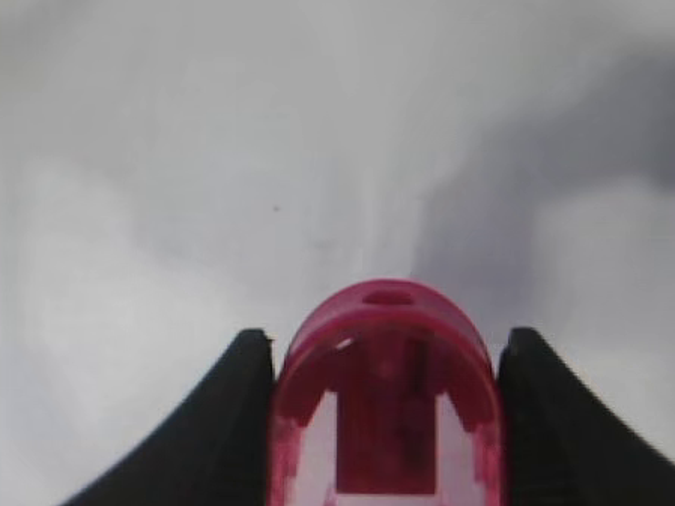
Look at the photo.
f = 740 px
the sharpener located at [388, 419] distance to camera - 10.6 cm
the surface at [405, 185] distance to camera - 15.4 cm
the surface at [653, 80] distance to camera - 14.1 cm
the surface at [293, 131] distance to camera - 15.6 cm
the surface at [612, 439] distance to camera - 8.4 cm
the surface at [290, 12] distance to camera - 15.1 cm
